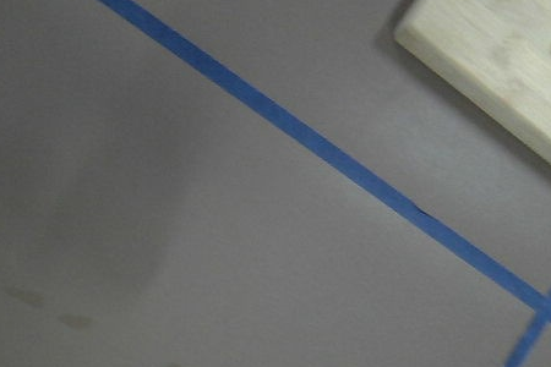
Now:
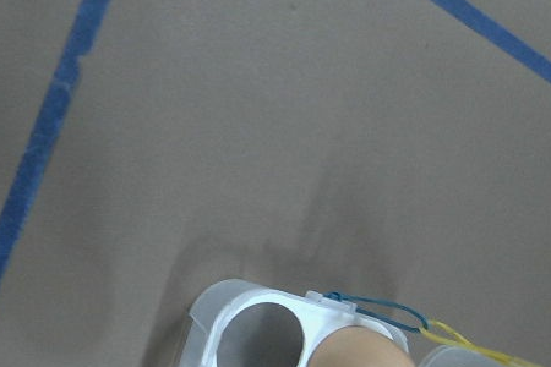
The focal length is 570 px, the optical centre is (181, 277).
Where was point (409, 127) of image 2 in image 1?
out of view
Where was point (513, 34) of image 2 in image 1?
out of view
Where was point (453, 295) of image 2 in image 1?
out of view
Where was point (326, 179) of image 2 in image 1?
out of view
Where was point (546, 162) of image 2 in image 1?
out of view
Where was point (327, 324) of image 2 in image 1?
out of view
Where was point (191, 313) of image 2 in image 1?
out of view
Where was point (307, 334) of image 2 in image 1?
out of view
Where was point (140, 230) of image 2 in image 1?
out of view
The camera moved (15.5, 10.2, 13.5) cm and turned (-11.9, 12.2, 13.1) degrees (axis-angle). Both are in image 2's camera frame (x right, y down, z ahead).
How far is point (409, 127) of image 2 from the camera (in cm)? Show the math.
Match in image 1: out of view, so can't triangulate
Depth by eye ≈ 28.8 cm
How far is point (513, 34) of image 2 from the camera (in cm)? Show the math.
Match in image 1: out of view, so can't triangulate
Depth by eye ≈ 30.0 cm
